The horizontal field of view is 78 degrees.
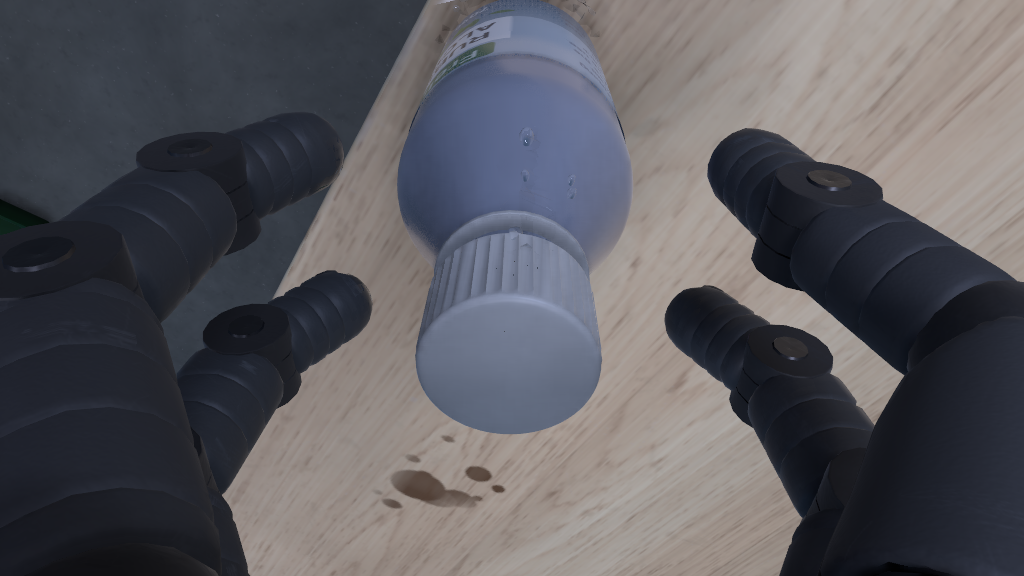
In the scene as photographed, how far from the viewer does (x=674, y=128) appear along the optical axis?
0.776ft

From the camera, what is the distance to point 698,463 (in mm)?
342

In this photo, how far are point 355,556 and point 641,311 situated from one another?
25.0 centimetres

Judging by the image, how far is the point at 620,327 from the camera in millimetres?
290

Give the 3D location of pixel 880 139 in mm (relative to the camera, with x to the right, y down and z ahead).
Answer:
(138, -56, 237)

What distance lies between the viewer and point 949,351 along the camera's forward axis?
2.66 inches

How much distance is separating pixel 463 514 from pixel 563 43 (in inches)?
11.30

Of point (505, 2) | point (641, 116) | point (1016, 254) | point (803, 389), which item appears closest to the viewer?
point (803, 389)

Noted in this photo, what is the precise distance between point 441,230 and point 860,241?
0.244 feet

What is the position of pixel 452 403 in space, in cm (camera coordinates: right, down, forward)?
(-1.0, 1.9, 10.5)

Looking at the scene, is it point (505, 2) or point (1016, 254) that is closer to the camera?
point (505, 2)

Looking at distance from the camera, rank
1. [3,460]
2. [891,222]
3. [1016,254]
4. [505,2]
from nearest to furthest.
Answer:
[3,460], [891,222], [505,2], [1016,254]

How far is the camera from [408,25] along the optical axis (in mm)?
1052

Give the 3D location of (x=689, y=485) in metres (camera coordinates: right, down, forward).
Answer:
(0.099, 0.110, 0.353)

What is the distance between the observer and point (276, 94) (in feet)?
3.681

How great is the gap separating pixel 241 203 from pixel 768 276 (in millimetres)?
89

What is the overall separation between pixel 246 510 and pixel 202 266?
1.083 feet

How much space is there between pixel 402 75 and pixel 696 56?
104 millimetres

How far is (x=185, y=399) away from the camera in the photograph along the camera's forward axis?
0.352 feet

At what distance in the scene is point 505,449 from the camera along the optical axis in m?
0.339

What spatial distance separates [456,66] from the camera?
0.155 m

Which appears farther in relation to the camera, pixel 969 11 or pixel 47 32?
pixel 47 32

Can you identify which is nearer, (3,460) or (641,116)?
(3,460)
